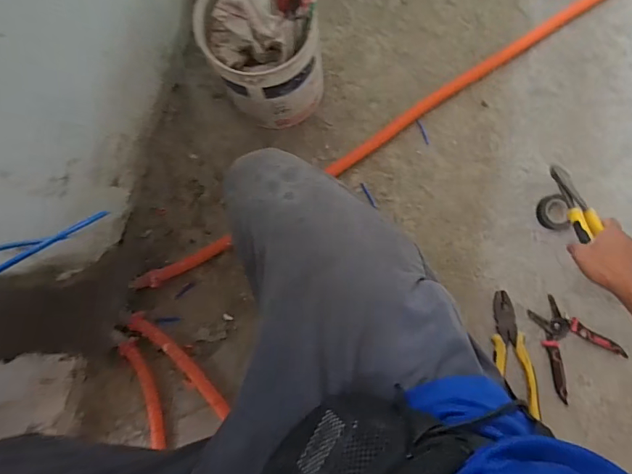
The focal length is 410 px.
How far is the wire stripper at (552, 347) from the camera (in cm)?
69.2
